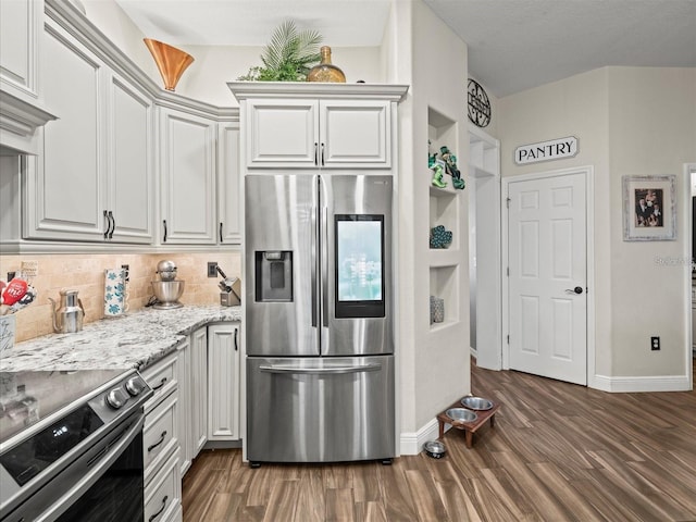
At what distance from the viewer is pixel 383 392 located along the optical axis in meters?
2.32

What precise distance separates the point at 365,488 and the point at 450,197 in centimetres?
208

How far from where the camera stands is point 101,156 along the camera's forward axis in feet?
6.01

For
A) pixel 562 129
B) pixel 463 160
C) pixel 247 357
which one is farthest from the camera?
pixel 562 129

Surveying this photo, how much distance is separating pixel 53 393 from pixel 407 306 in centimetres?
186

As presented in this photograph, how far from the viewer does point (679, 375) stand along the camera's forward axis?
3.56 meters

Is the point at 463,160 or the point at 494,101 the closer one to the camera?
the point at 463,160

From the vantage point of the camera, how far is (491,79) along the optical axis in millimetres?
3762

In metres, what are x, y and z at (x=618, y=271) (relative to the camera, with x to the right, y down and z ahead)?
(2.49, 0.10, 3.54)

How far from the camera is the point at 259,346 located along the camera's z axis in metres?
2.28

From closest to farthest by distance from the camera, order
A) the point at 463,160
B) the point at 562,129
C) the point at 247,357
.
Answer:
1. the point at 247,357
2. the point at 463,160
3. the point at 562,129

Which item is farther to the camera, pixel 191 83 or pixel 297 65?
pixel 191 83

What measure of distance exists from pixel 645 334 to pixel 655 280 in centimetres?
51

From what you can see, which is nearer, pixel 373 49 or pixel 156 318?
pixel 156 318

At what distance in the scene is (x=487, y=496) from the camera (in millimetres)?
2031

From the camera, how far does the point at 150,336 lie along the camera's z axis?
187 cm

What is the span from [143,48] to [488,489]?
3776 mm

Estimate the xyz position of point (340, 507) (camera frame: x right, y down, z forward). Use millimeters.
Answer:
(-36, 1259, 1958)

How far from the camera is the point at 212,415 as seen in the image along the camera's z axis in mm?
2439

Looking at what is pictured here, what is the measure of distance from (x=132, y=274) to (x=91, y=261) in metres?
0.40

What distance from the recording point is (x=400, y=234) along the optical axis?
2512mm

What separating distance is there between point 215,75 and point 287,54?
852 millimetres

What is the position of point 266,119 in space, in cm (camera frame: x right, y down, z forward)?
(-49, -86, 232)
